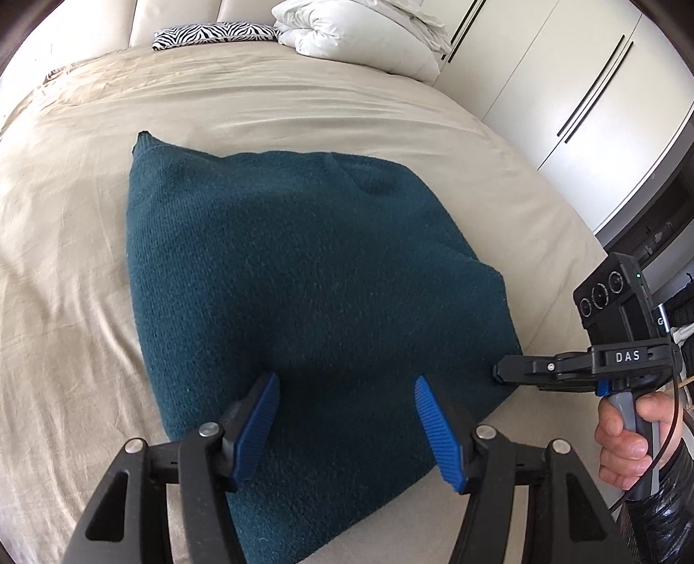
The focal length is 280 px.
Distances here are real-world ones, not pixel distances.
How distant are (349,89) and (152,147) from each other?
1.647ft

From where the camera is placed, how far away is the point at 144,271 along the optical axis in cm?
11.4

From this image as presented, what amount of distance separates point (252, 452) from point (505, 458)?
0.074 m

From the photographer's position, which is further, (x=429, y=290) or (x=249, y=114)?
(x=249, y=114)

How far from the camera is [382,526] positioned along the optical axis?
10.8cm

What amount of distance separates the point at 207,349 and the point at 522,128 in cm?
190.7

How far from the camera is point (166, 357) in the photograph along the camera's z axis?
3.88 inches

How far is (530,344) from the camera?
9.29 inches

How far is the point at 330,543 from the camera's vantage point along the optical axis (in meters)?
0.096

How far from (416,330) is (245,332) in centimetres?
9.4

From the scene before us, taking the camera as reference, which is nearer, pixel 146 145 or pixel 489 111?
pixel 146 145

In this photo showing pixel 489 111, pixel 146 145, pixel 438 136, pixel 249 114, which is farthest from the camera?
pixel 489 111

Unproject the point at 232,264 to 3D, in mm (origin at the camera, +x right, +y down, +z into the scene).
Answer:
(-53, -9, 120)

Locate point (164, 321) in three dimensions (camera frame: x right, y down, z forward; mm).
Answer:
(-82, 16, 104)

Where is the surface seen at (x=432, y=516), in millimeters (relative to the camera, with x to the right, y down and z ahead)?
(52, 139, 116)

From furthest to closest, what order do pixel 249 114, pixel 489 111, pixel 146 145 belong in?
pixel 489 111 → pixel 249 114 → pixel 146 145

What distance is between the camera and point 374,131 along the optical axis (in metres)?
0.389

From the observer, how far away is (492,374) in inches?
6.61

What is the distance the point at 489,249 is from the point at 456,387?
21.1cm

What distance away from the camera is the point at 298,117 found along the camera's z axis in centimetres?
34.3

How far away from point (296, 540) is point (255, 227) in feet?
0.487

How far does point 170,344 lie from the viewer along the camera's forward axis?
3.96 inches
